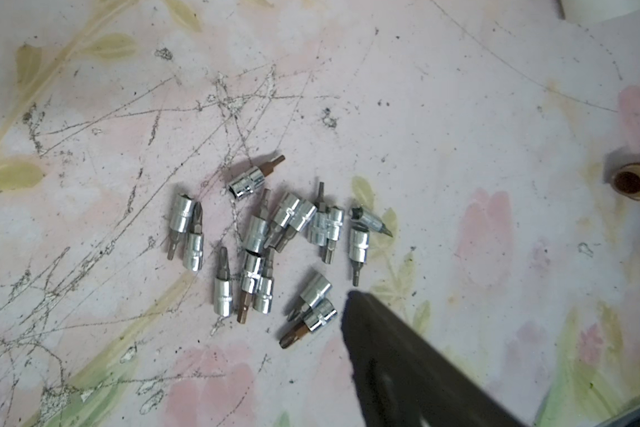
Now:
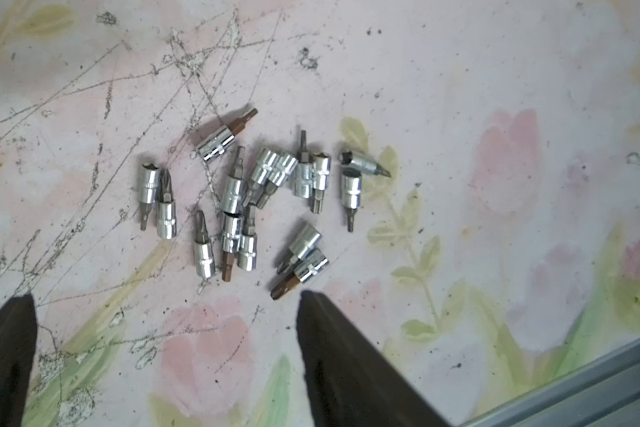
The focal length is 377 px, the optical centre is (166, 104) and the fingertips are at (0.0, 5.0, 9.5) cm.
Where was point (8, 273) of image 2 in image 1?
[29, 290]
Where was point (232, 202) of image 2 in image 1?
[256, 240]
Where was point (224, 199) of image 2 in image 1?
[247, 238]
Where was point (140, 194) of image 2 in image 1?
[173, 222]
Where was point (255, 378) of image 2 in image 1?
out of view
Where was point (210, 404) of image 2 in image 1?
out of view
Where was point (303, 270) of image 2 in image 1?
[313, 319]
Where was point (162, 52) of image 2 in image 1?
[208, 92]
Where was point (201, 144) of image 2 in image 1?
[234, 181]
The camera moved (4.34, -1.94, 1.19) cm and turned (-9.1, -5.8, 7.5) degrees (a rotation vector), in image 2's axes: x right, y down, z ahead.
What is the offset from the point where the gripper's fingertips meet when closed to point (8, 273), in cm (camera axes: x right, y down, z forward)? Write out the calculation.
Match in image 1: (29, 290)
Lens distortion: small
Without the rotation = (29, 290) rotated by (9.1, 5.8, -7.5) degrees = (97, 229)
Disparity in x = 97 - 8 = 89 px
Pixels from centre = 97 - 166 = -69 px
Depth = (focal length * move right - pixels from centre * move ahead) / disparity = (377 * 4.34 - (-69) * 1.19) / 89 = (1636.18 - (-82.11)) / 89 = 1718.29 / 89 = 19.3 cm
Right of the camera: about -8.1 cm
Down from the camera: about 8.1 cm
Offset = (right, down, depth) - fingertips = (-8.1, 8.1, 19.3) - (0.0, 5.0, 9.5) = (-8.1, 3.1, 9.8) cm
Between the fingers? no
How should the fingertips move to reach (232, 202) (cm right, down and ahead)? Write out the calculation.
Match in image 1: (256, 240)
Lens distortion: small
Without the rotation = (256, 240) rotated by (9.1, 5.8, -7.5) degrees = (306, 164)
Disparity in x = 306 - 232 = 74 px
Pixels from centre = 306 - 166 = 140 px
Depth = (focal length * move right - pixels from centre * move ahead) / disparity = (377 * 4.34 - 140 * 1.19) / 74 = (1636.18 - 166.6) / 74 = 1469.58 / 74 = 19.9 cm
Right of the camera: about 3.5 cm
Down from the camera: about 4.8 cm
Offset = (right, down, depth) - fingertips = (3.5, 4.8, 19.9) - (0.0, 5.0, 9.5) = (3.5, -0.2, 10.4) cm
Between the fingers? no
